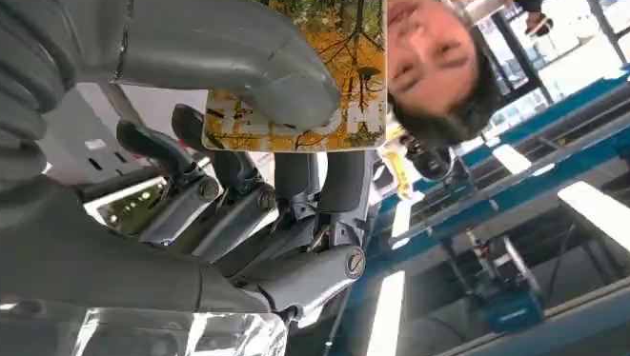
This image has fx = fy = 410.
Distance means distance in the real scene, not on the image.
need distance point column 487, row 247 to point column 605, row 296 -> 0.56 m.
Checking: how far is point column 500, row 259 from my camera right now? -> 1.59 m.
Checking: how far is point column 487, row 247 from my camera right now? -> 1.64 m.
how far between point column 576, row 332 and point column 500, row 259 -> 0.54 m.
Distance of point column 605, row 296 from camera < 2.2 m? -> Yes.
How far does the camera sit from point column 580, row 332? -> 1.72 m.
